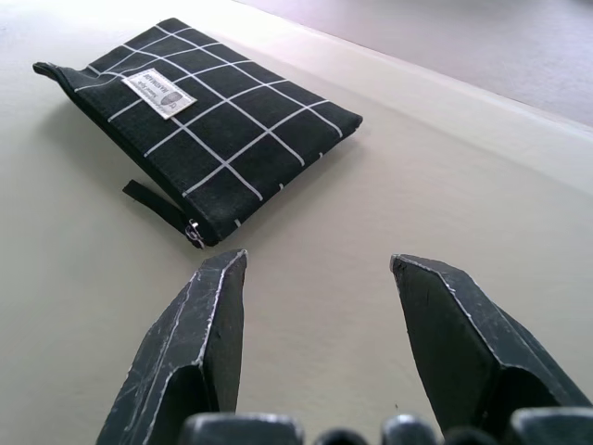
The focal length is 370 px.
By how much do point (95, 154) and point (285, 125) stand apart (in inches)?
5.05

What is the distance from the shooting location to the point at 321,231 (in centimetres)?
18.8

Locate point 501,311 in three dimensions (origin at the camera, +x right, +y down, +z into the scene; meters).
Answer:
(0.038, 0.016, 0.066)

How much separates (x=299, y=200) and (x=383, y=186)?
46 mm

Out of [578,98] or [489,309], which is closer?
[489,309]

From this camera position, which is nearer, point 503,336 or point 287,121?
point 503,336

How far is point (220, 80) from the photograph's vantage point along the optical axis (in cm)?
24.3

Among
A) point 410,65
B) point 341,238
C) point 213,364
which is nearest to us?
point 213,364

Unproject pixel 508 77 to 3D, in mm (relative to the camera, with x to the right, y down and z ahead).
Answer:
(141, -94, 236)

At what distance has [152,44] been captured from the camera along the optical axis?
0.279m

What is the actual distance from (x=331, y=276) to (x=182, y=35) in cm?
23.2

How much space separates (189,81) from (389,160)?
5.57 inches

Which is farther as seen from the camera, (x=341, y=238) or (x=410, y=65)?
(x=410, y=65)

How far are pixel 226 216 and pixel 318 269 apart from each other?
53 millimetres

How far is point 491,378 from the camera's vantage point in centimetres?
5.8

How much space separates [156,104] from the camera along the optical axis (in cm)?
22.9

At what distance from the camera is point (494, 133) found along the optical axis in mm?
214

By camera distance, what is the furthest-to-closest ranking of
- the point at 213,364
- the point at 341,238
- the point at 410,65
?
the point at 410,65, the point at 341,238, the point at 213,364

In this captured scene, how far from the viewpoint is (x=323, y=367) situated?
13.5 centimetres

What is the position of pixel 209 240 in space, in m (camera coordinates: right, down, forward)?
(-0.041, 0.009, 0.183)

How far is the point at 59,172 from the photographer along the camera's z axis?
9.17 inches

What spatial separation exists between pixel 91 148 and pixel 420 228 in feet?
0.700

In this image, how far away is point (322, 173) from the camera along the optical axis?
0.687ft
